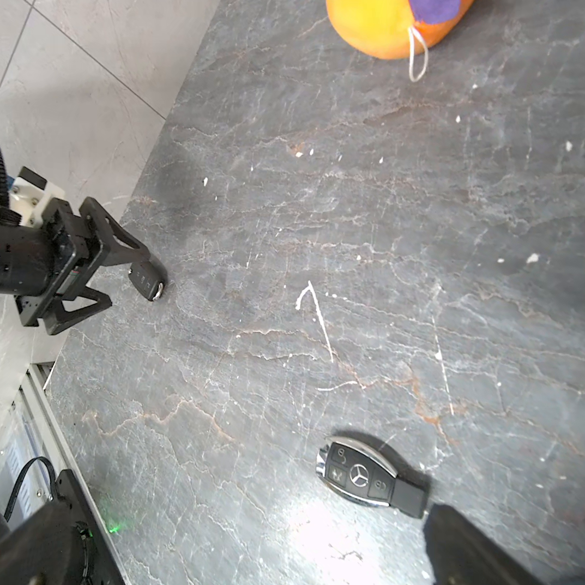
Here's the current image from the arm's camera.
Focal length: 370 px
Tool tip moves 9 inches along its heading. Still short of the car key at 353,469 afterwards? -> no
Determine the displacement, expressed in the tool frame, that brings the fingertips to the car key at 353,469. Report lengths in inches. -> 2.6 inches right; 4.5 inches down; 4.5 inches forward
